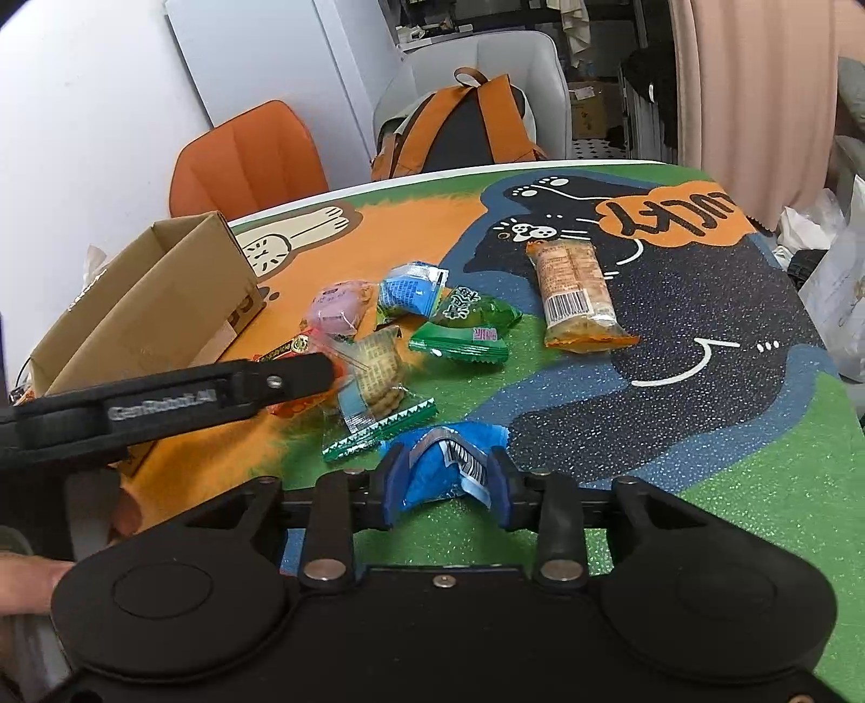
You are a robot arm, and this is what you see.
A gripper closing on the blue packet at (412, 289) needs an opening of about 4.6 centimeters.
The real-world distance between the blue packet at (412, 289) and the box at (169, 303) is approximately 18.3 centimeters.
